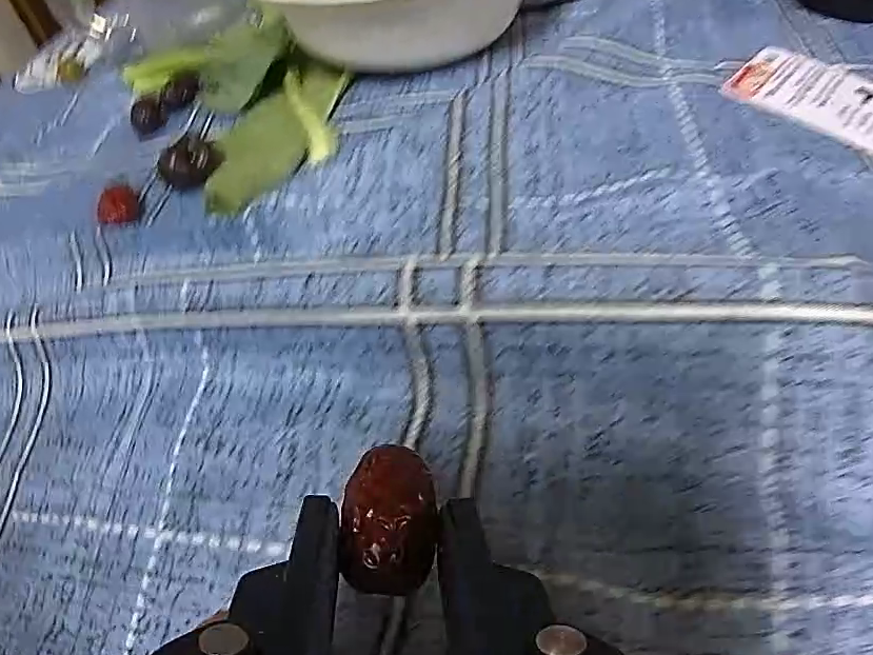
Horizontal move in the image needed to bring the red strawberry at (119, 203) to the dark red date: right.
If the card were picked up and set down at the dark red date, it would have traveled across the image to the left.
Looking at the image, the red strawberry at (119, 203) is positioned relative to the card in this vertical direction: down.
